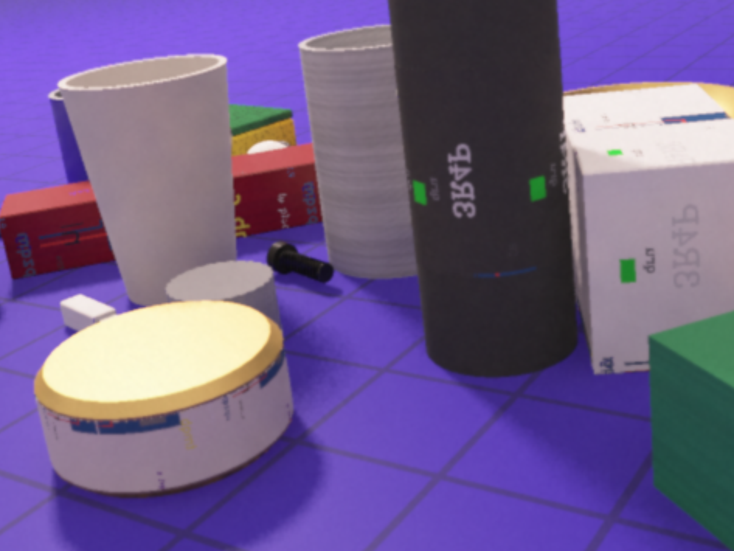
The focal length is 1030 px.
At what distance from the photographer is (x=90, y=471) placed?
0.330m

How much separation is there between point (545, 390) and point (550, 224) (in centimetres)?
5.9

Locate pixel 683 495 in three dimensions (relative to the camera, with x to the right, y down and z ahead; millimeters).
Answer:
(89, 62, 291)

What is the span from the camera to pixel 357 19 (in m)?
1.424

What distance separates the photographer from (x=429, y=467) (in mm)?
329

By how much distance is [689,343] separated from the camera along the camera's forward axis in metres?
0.280

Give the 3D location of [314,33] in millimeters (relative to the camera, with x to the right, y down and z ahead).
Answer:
(-70, -319, 1338)

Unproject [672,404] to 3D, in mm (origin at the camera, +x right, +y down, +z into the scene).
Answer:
(84, 35, 284)

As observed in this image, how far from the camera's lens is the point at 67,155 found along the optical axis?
61.7 cm

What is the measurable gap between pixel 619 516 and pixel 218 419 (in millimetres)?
125

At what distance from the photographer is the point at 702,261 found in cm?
35.3

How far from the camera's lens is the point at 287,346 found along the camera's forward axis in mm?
428

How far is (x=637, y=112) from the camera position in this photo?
1.361ft

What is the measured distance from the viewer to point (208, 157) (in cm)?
46.6

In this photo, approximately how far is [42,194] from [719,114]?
361 millimetres
